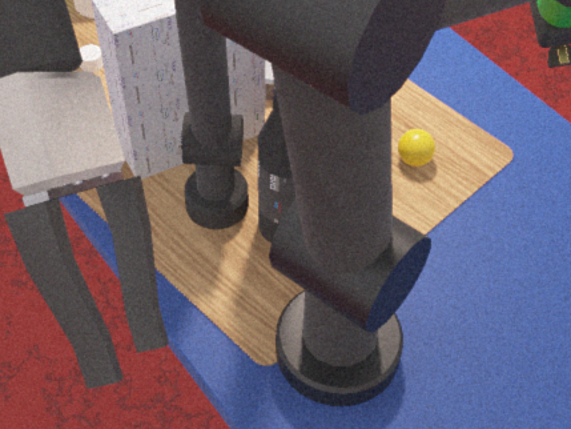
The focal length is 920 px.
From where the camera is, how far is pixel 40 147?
46.9 cm

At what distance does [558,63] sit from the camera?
876 millimetres

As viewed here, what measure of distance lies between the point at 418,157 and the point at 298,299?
0.784ft

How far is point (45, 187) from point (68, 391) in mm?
1507

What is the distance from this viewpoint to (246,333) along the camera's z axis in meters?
0.922

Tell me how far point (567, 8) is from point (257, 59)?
34.3cm

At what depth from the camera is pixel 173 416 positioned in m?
1.867

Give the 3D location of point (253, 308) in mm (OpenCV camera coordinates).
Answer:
(-33, 96, 941)

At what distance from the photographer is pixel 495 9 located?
586 millimetres

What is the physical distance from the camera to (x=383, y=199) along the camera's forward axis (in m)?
0.657

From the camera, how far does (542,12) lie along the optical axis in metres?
0.826

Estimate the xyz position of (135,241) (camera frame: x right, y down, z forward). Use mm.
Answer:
(-92, 17, 558)

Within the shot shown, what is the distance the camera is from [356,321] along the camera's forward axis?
0.753 meters

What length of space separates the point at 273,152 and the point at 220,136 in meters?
0.058

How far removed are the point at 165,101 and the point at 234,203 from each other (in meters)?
0.130

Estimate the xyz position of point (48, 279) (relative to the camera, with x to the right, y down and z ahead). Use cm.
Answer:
(-12.1, 3.3, 47.0)

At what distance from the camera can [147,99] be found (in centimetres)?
95.4
